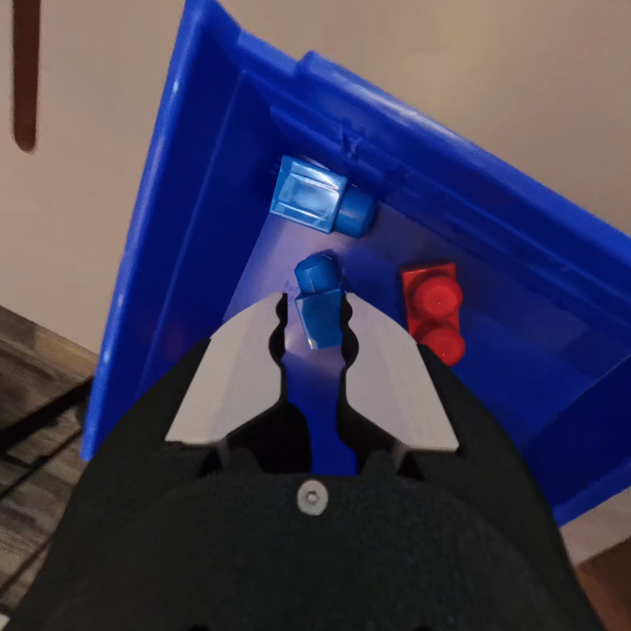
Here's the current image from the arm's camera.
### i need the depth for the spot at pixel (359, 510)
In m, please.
0.048

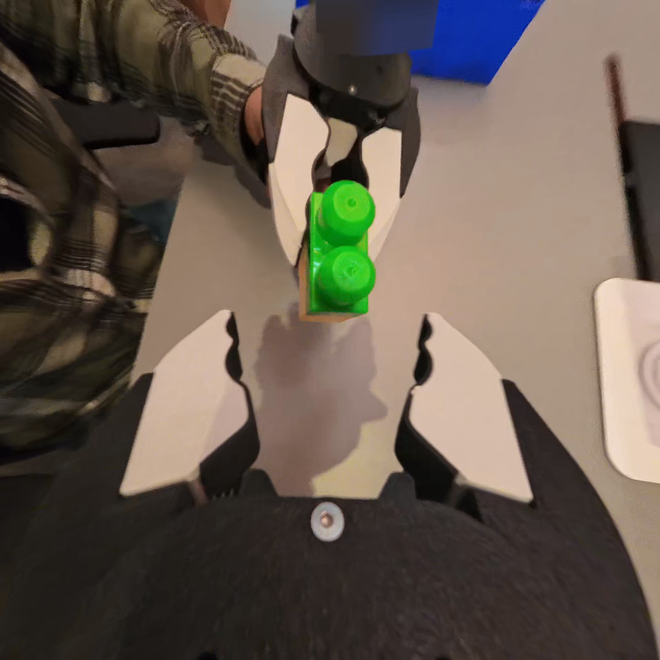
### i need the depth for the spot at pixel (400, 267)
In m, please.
0.340

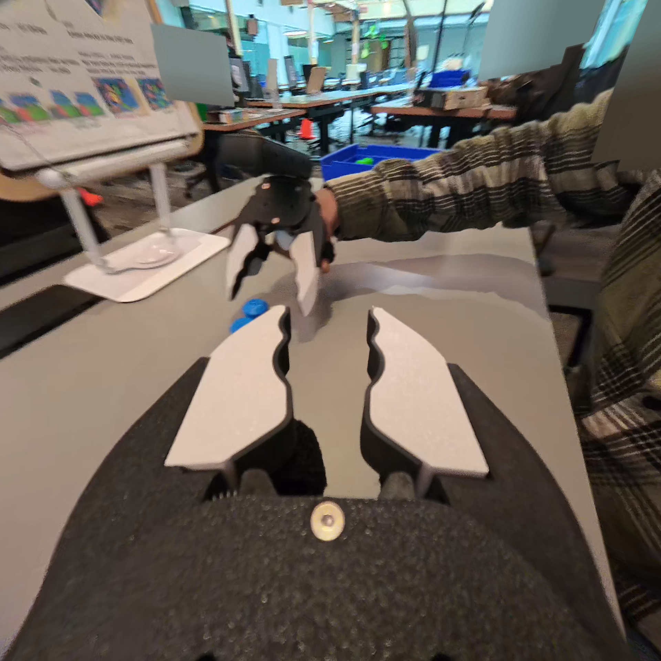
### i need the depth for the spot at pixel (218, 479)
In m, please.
0.061

